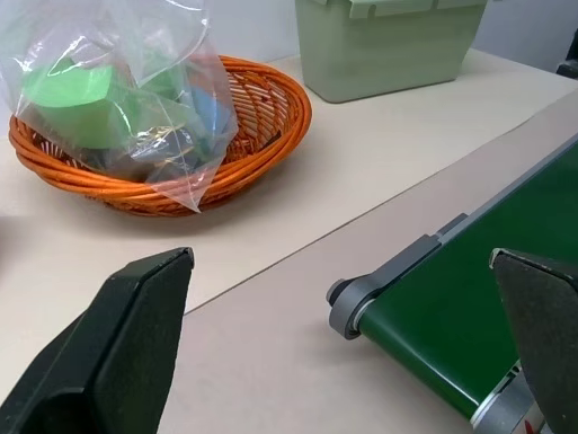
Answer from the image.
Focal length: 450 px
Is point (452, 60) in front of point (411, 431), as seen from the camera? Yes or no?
No

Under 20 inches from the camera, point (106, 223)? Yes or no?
Yes

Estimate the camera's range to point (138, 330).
2.8 inches

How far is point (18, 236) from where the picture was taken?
15.4 inches

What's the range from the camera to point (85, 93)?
13.6 inches

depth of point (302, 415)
10.3 inches

